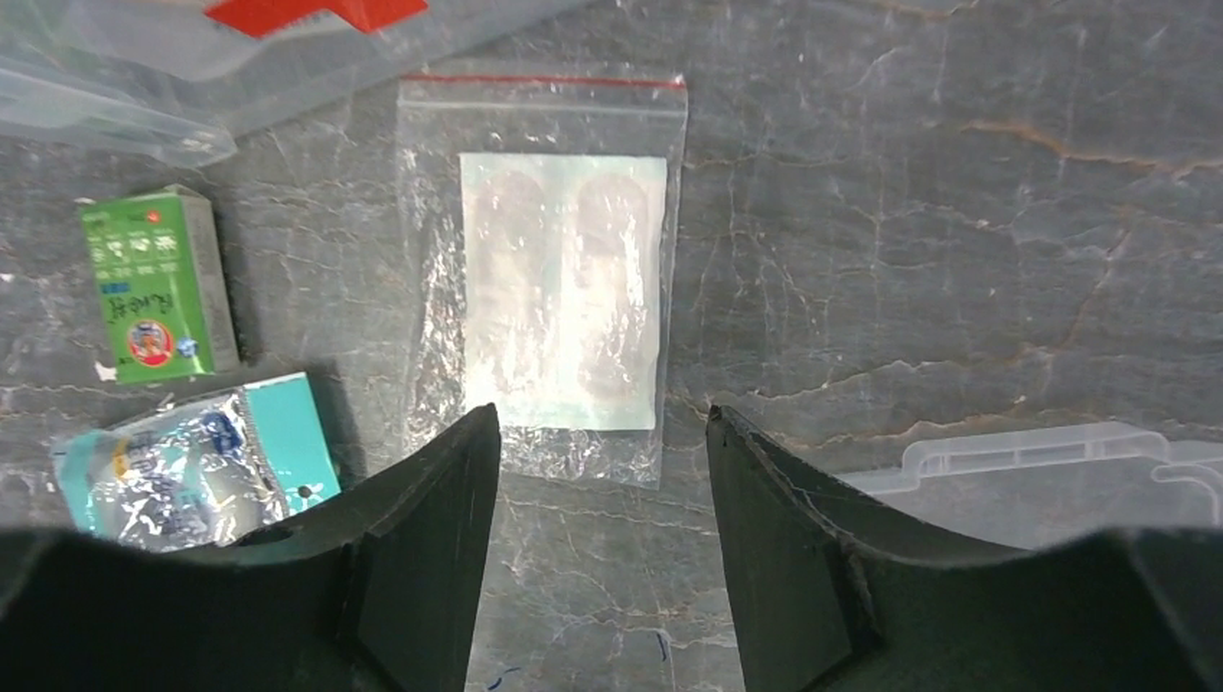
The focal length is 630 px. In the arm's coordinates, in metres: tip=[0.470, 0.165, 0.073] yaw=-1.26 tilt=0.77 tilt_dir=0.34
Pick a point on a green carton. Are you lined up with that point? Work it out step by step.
Green carton: at (150, 231)
Spot straight below the gripper: (610, 378)
Error right in the picture ≈ -0.140 m
Error up in the picture ≈ 0.048 m
Picture right, in the arm's axes = (cos(yaw), sin(yaw)) = (cos(-1.26), sin(-1.26)) = (0.306, -0.952)
Picture up, in the arm's axes = (-sin(yaw), cos(yaw)) = (0.952, 0.306)
Move = error right * picture right + error up * picture up = -0.140 * (0.306, -0.952) + 0.048 * (0.952, 0.306) = (0.003, 0.148) m
Goal = tip + move = (0.470, 0.165) + (0.003, 0.148) = (0.473, 0.313) m
Length of the move = sqrt(0.003^2 + 0.148^2) = 0.148 m
Lined up (within 0.02 m)? 0.148 >= 0.02, so no
